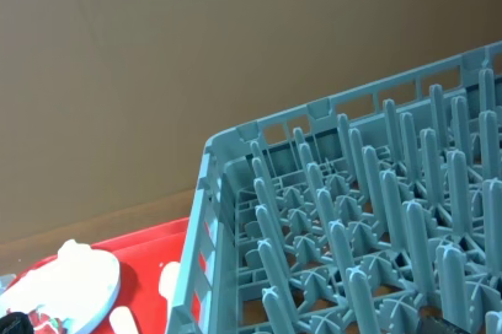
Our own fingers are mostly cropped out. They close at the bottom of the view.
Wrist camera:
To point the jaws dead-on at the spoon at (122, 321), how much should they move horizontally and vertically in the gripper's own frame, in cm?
Left by 10.3 cm, down by 21.7 cm.
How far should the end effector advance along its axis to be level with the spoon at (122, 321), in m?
0.234 m.
